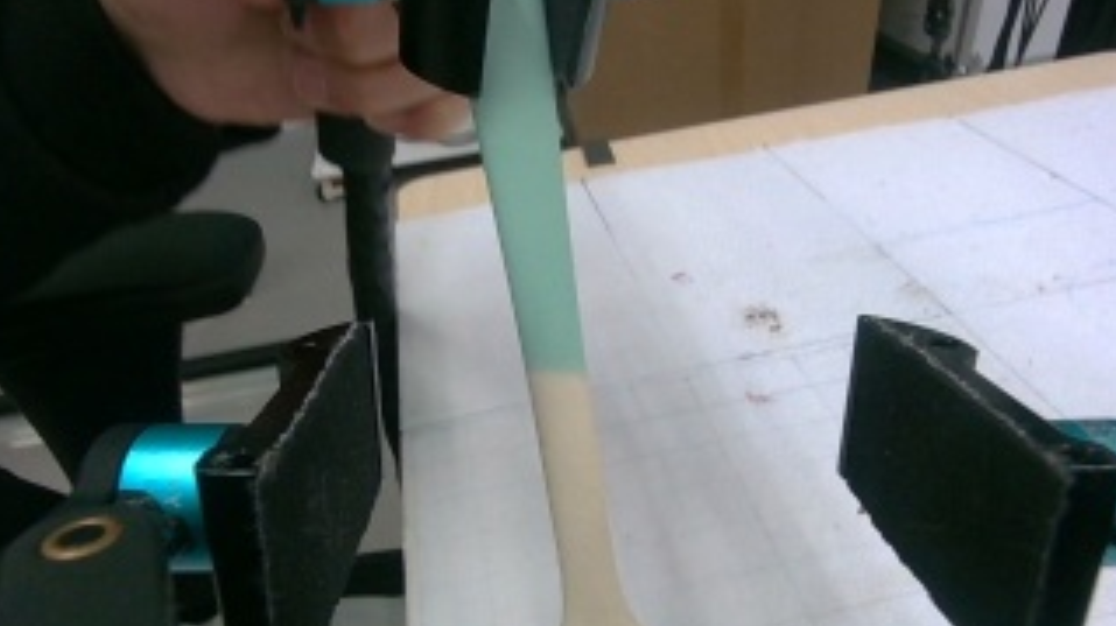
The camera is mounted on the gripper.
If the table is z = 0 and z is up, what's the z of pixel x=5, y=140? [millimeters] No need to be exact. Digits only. 142
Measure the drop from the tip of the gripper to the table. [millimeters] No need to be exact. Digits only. 141
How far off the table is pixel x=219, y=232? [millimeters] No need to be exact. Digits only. 43
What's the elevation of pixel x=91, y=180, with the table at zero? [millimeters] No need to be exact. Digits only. 124
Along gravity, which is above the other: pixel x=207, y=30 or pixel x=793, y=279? pixel x=207, y=30
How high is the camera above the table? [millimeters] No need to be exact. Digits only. 213
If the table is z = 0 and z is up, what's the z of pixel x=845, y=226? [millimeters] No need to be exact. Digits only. 0
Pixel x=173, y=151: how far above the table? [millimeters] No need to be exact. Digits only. 130
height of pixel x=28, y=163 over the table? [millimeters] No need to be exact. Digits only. 134
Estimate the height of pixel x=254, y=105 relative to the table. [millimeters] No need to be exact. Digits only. 145
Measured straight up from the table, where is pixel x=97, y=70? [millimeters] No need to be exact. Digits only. 161
